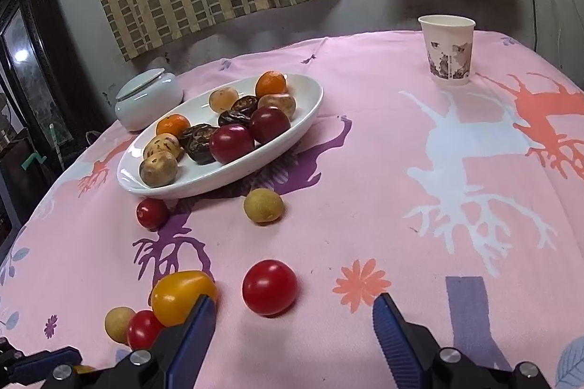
Measured across, the red tomato comes to 3.2 cm.
The distance from the camera to the red tomato comes out to 15.3 cm.
